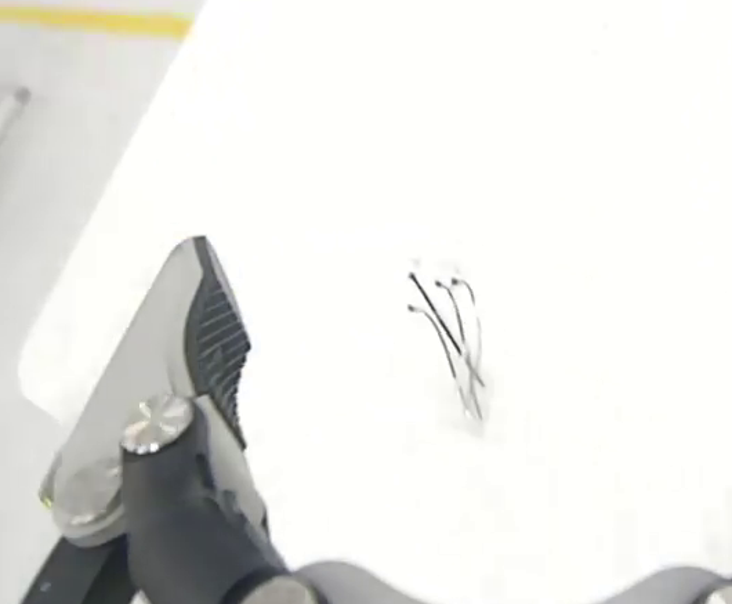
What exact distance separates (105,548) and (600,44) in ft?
1.340

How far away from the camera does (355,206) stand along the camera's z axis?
0.497m

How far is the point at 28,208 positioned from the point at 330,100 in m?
2.174

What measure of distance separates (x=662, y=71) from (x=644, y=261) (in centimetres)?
13.1

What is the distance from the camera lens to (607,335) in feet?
1.119

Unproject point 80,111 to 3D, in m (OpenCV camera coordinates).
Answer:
(-0.987, -0.717, 2.438)

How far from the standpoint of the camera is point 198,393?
0.333ft

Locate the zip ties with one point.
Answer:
[448, 336]

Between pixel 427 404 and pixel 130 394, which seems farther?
pixel 427 404

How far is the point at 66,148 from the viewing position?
7.870 feet

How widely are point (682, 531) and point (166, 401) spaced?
0.287 metres

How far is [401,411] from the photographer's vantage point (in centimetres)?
42.1

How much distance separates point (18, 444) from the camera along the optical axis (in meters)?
2.004

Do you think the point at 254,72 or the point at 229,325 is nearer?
the point at 229,325

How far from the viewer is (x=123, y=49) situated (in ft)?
7.872

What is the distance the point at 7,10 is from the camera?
3.156 metres

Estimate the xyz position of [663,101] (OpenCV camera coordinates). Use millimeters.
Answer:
(189, -127, 347)

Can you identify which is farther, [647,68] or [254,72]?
[254,72]
